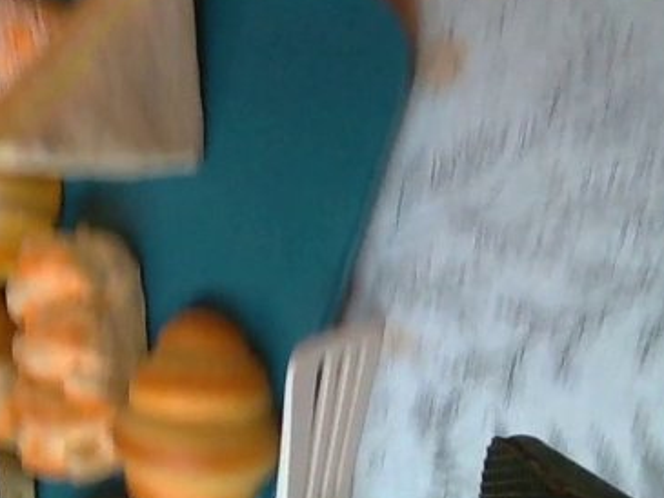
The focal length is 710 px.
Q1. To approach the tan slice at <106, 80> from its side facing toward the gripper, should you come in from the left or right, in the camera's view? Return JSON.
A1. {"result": "right"}

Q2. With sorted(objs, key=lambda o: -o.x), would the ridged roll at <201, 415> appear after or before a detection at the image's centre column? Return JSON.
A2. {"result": "after"}

